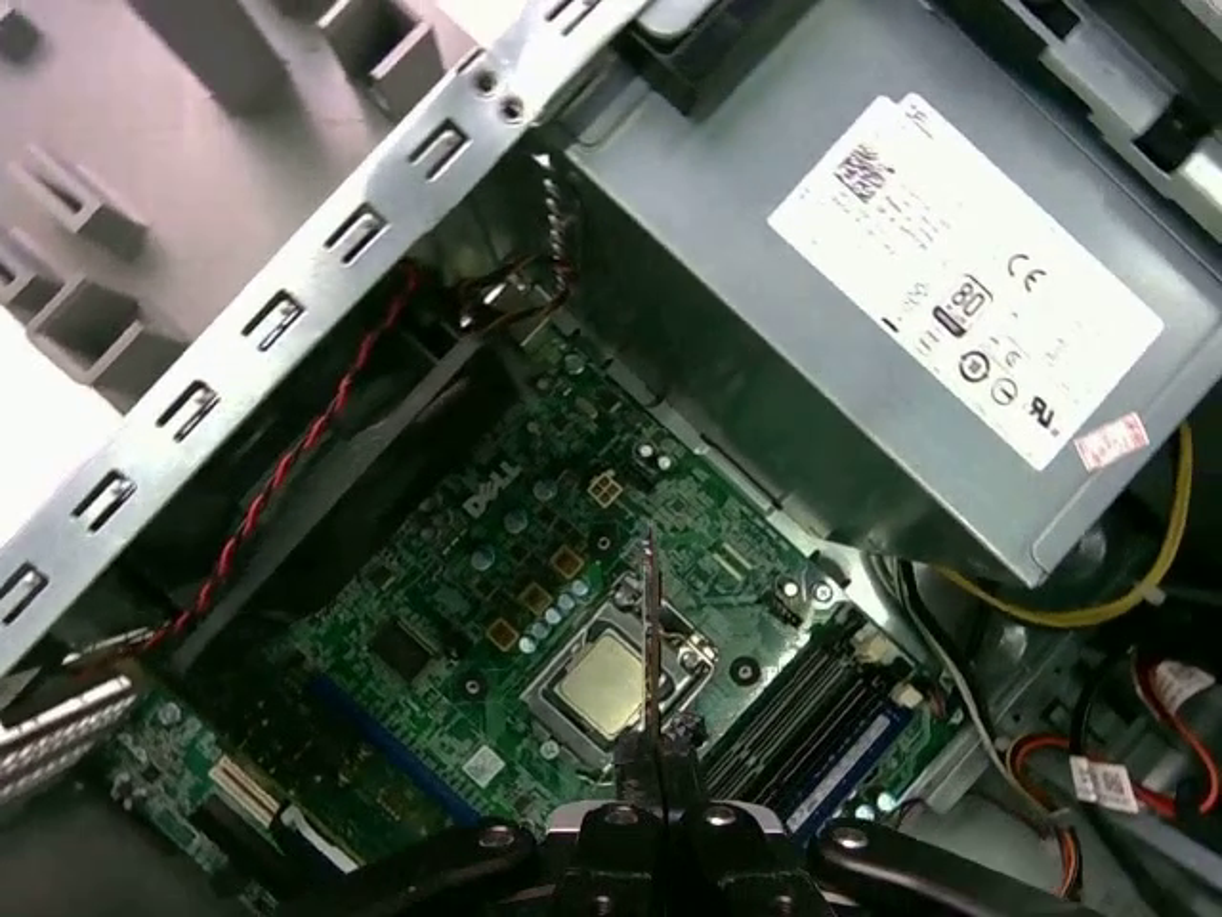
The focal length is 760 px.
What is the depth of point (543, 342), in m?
0.29
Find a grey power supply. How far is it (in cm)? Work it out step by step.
Pixel: (898, 325)
Endpoints: (710, 113), (1126, 485)
Size in the image = √((1126 - 710)² + (485 - 113)²) = 558 px
Actual size ≈ 11.8 cm
Distance = focal length × actual size / size in the image = 760 × 11.8 / 558 = 16.1 cm
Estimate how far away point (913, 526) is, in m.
0.18
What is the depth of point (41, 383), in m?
0.30
